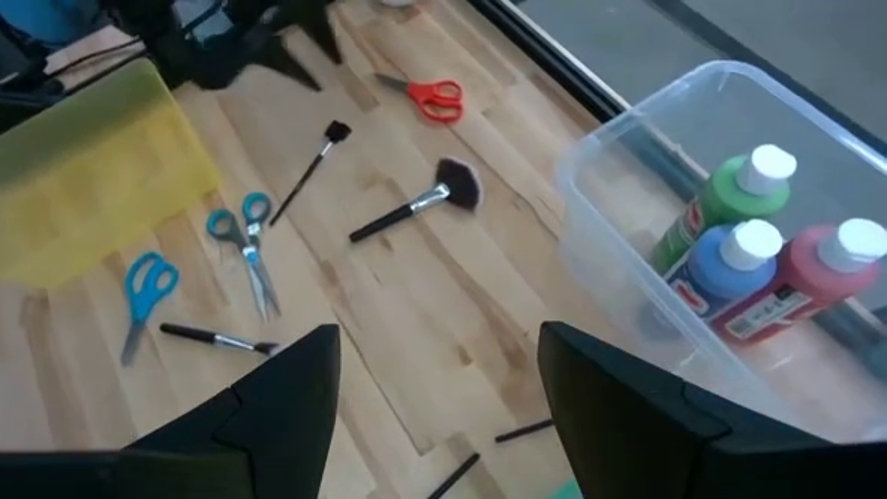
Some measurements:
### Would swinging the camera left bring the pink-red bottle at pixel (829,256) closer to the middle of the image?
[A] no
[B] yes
[A] no

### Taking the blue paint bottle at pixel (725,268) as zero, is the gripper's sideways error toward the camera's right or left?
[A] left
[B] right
[A] left

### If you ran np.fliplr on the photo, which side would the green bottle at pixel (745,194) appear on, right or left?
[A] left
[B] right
[A] left

